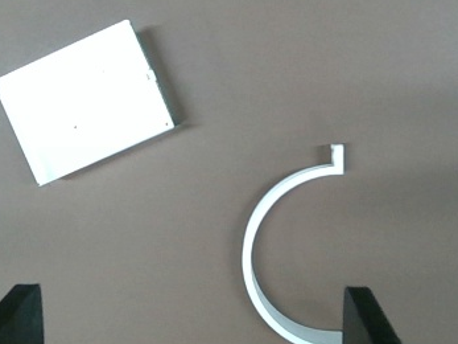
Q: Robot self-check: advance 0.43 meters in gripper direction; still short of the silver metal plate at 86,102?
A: No.
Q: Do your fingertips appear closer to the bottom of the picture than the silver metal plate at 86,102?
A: Yes.
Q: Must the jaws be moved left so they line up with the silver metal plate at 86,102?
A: Yes.
